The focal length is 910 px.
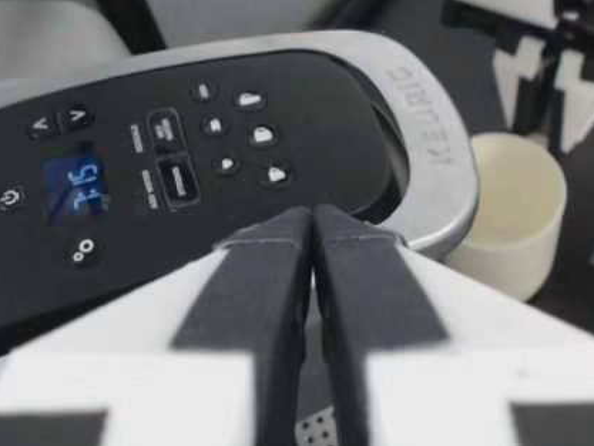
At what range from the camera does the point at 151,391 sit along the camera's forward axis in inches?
2.52

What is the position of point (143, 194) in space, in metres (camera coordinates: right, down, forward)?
(-0.045, -0.008, 0.268)

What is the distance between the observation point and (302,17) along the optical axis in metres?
0.669

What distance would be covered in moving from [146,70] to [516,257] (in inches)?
9.94

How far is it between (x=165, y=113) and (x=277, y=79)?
37mm

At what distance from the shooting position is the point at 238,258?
0.325 feet

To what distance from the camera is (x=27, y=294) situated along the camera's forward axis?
0.834ft

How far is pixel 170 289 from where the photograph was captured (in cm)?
8.5

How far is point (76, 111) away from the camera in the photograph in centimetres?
28.7

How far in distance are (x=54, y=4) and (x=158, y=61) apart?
0.077 m

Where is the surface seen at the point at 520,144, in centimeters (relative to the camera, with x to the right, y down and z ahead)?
(12.5, -4.4, 50.5)

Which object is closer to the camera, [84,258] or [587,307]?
[84,258]

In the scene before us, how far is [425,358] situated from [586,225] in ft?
1.756

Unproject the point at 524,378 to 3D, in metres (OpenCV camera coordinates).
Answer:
(0.016, 0.011, 0.065)

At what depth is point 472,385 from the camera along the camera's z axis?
64 mm

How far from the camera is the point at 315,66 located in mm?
297

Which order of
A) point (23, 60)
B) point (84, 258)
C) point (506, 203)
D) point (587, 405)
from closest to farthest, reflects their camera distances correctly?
point (587, 405)
point (84, 258)
point (23, 60)
point (506, 203)

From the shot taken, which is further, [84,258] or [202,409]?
[84,258]

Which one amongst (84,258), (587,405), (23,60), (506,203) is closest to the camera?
(587,405)

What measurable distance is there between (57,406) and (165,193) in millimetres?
207

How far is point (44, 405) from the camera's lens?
6.3 centimetres

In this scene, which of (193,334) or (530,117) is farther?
(530,117)

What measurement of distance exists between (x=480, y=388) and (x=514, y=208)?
1.538 feet
